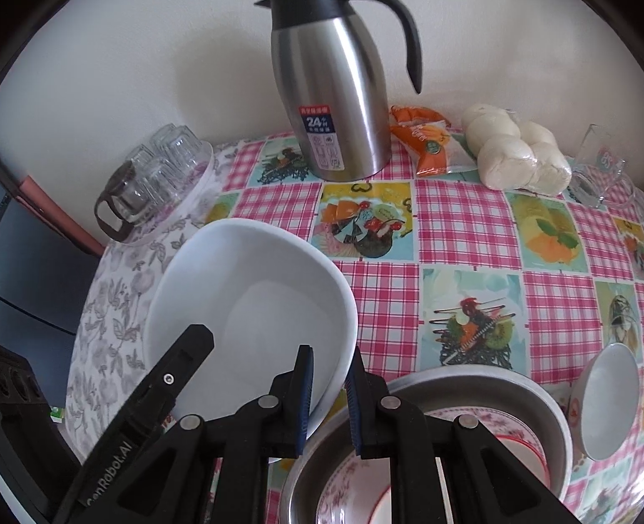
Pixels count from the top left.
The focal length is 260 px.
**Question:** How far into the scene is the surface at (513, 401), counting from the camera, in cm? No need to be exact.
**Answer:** Maybe 12cm.

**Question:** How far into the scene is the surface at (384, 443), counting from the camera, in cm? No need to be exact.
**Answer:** Maybe 6cm.

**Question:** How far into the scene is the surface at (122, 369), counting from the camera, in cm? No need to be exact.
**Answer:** Maybe 27cm.

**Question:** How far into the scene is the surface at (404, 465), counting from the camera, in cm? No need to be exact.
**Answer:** Maybe 5cm.

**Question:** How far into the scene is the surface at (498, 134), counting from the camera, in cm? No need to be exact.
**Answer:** Maybe 23cm.

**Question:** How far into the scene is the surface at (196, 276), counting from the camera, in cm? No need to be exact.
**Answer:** Maybe 14cm.

